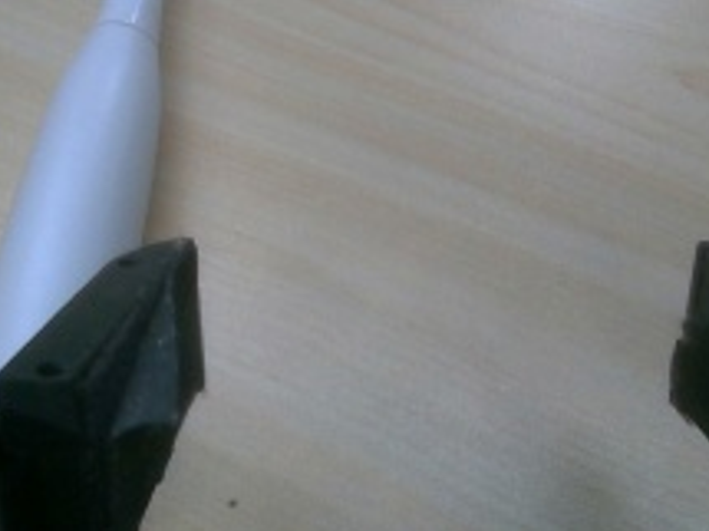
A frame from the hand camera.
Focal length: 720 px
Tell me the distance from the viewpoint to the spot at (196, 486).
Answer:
13.3 cm
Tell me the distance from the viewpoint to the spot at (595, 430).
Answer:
13.6 cm
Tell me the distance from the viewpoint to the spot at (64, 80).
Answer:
16.5 cm
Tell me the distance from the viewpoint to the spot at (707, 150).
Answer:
16.6 cm
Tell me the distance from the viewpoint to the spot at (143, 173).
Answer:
15.8 cm
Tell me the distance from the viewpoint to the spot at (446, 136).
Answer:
16.9 cm
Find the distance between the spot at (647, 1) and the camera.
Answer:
18.8 cm
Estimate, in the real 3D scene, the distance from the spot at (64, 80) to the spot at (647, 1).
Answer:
15.1 cm
